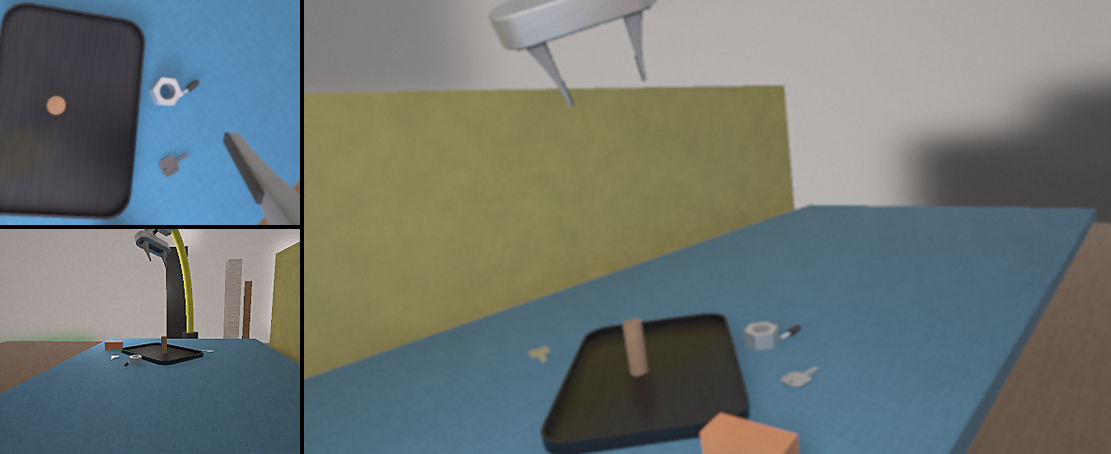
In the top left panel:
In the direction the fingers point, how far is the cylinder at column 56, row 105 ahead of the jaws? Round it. about 23 centimetres
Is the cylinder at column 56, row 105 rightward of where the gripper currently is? no
